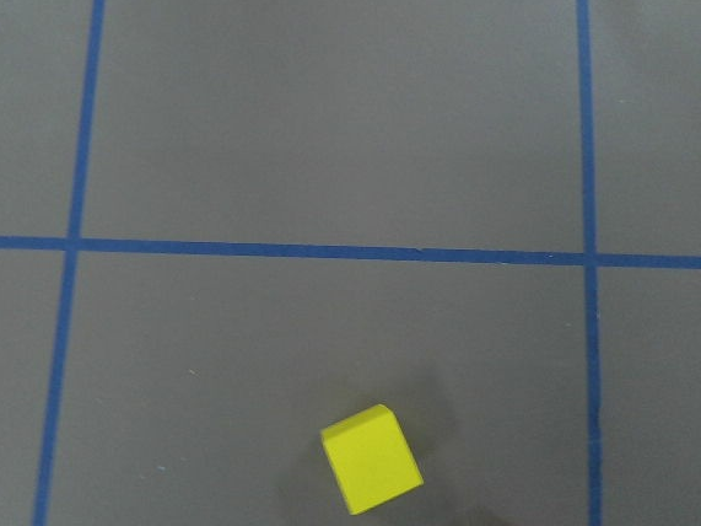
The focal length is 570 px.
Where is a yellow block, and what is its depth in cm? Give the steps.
Pixel: (372, 460)
Opposite edges: (336, 473), (405, 442)
Apparent size = √((405 − 336)² + (473 − 442)²) = 76 px
Actual size ≈ 4.7 cm
Depth = focal length × actual size ÷ apparent size = 570 × 4.7 ÷ 76 = 35.2 cm
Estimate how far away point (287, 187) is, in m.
0.419
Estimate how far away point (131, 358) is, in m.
0.399
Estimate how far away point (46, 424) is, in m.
0.391
